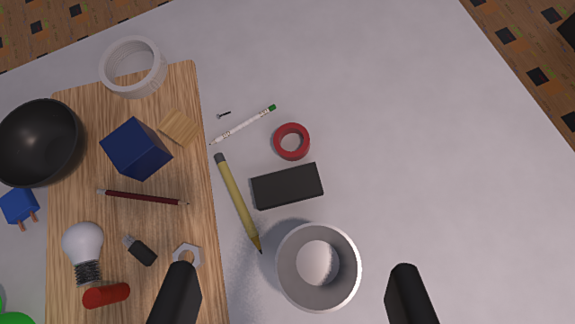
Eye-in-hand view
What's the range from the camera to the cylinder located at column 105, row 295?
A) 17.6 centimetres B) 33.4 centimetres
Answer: B
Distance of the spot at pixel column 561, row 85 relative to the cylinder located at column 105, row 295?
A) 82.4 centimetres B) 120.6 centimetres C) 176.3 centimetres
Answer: C
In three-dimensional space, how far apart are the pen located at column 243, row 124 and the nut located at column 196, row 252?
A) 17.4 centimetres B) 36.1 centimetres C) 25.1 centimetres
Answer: A
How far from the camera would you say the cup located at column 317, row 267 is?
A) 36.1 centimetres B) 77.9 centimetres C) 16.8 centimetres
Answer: A
